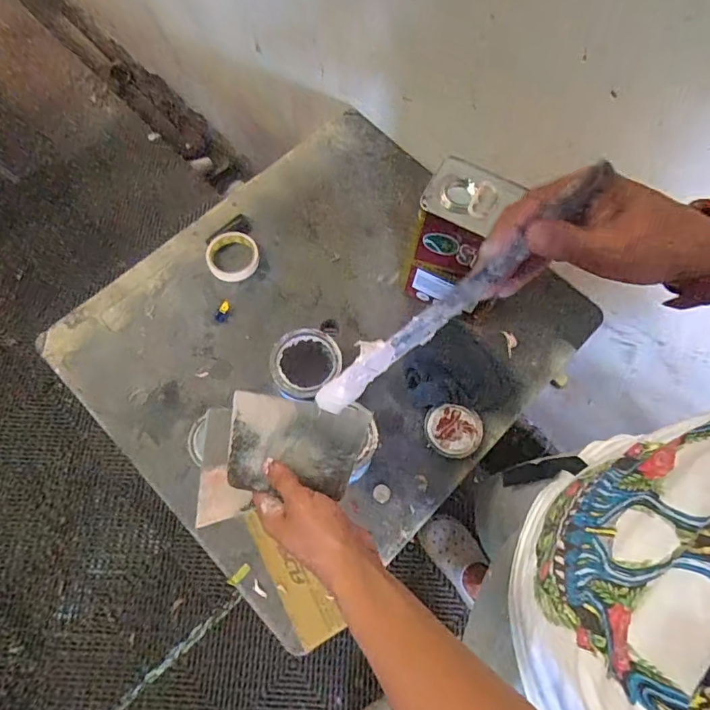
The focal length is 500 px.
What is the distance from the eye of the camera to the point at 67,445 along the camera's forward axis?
1445 millimetres

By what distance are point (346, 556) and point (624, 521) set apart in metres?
0.21

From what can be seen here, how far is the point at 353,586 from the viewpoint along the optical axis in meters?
0.39

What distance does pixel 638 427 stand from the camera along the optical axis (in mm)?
1061

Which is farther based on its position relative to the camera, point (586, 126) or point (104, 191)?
point (104, 191)

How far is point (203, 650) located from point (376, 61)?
1.39m

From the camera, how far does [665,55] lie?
0.56m

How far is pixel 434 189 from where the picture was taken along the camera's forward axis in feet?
2.26

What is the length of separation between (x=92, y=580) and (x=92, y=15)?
1.99 m

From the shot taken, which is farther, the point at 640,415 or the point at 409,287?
the point at 640,415

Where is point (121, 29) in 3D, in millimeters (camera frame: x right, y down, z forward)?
(-837, -1168, 1792)

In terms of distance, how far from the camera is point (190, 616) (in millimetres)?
1266

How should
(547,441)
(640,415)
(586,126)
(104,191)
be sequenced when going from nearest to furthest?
(586,126)
(640,415)
(547,441)
(104,191)

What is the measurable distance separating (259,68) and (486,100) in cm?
66.1

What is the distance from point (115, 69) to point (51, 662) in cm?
196.3

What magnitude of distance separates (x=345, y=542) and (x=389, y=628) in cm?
7.4

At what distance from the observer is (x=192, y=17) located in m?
1.38

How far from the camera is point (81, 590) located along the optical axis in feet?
4.24

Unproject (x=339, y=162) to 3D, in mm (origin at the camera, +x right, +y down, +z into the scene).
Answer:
(-32, -390, 1010)

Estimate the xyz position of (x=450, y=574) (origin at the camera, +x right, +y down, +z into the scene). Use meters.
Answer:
(0.241, 0.554, 1.259)

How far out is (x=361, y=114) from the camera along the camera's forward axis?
1042 millimetres

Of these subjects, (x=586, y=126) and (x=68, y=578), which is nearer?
(x=586, y=126)

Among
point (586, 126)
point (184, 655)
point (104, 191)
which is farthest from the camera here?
point (104, 191)
